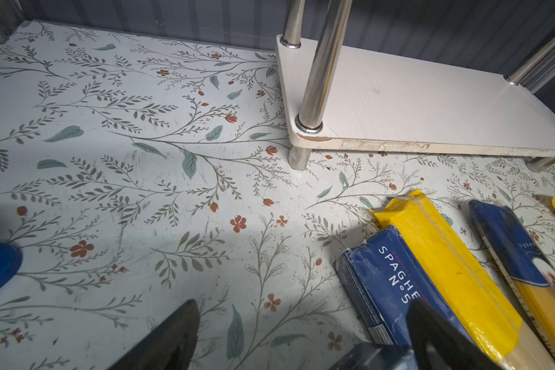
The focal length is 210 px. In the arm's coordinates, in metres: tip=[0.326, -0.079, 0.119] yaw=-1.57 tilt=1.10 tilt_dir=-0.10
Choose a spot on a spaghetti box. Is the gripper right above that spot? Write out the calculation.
Spaghetti box: pixel (383, 278)
Spot straight below the gripper: (277, 332)
Error right in the picture ≈ 0.085 m
Error up in the picture ≈ 0.035 m
Picture right, in the arm's axes = (cos(yaw), sin(yaw)) = (cos(-1.57), sin(-1.57)) = (0.001, -1.000)
Picture up, in the arm's axes = (-sin(yaw), cos(yaw)) = (1.000, 0.001)
Move = error right × picture right + error up × picture up = 0.085 × (0.001, -1.000) + 0.035 × (1.000, 0.001) = (0.035, -0.085) m
New position = tip + move = (0.326, -0.079) + (0.035, -0.085) = (0.361, -0.164) m
Distance to move = √(0.035² + (-0.085)²) = 0.092 m
Lined up (within 0.02 m)? 0.092 ≥ 0.02, so no
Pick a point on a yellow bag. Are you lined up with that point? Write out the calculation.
Yellow bag: pixel (503, 337)
Spot straight below the gripper: (277, 332)
Error right in the picture ≈ 0.203 m
Error up in the picture ≈ -0.004 m
Picture right, in the arm's axes = (cos(yaw), sin(yaw)) = (cos(-1.57), sin(-1.57)) = (0.001, -1.000)
Picture up, in the arm's axes = (-sin(yaw), cos(yaw)) = (1.000, 0.001)
Move = error right × picture right + error up × picture up = 0.203 × (0.001, -1.000) + (-0.004) × (1.000, 0.001) = (-0.004, -0.203) m
New position = tip + move = (0.326, -0.079) + (-0.004, -0.203) = (0.322, -0.282) m
Distance to move = √((-0.004)² + (-0.203)²) = 0.203 m
Lined up (within 0.02 m)? 0.203 ≥ 0.02, so no
